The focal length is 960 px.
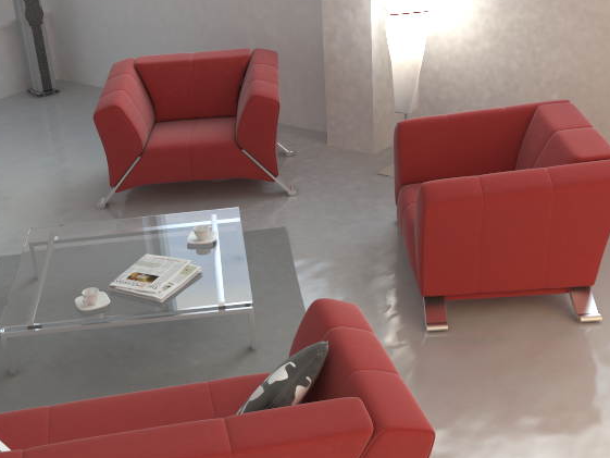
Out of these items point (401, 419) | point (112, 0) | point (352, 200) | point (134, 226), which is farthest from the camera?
point (112, 0)

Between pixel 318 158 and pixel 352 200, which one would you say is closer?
pixel 352 200

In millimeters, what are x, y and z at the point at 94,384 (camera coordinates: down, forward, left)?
(707, 4311, 960)

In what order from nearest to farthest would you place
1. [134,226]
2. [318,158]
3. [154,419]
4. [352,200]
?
[154,419], [134,226], [352,200], [318,158]

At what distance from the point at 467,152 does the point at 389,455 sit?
8.95 ft

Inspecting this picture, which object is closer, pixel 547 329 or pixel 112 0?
pixel 547 329

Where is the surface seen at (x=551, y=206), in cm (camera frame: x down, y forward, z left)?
(-10, 441, -110)

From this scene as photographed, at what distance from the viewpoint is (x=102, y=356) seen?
4.52 meters

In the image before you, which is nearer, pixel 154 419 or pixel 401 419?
pixel 401 419

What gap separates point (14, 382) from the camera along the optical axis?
4349 millimetres

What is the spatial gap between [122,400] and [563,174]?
223 cm

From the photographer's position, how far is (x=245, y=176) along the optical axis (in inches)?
239

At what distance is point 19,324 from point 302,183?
100 inches

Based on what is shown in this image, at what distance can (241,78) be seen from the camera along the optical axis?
6522 mm

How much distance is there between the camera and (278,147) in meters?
6.99

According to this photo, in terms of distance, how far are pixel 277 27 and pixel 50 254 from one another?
2.94 metres

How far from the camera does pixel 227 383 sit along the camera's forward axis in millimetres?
3579

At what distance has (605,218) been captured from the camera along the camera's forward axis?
14.6 ft

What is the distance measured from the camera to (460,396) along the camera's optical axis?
4110 mm

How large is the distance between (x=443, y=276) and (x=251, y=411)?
1838 millimetres

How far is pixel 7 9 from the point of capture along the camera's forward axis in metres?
8.85

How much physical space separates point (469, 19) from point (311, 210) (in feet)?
5.08

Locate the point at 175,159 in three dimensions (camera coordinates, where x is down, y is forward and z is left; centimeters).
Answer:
(-43, 600, 81)
